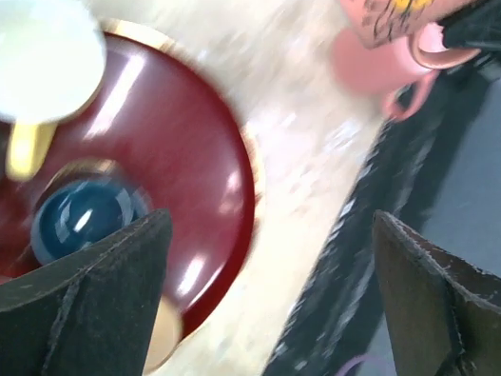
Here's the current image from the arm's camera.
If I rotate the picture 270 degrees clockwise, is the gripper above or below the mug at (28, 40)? above
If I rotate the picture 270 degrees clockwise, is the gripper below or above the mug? above
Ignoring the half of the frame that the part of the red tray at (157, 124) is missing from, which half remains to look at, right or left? left
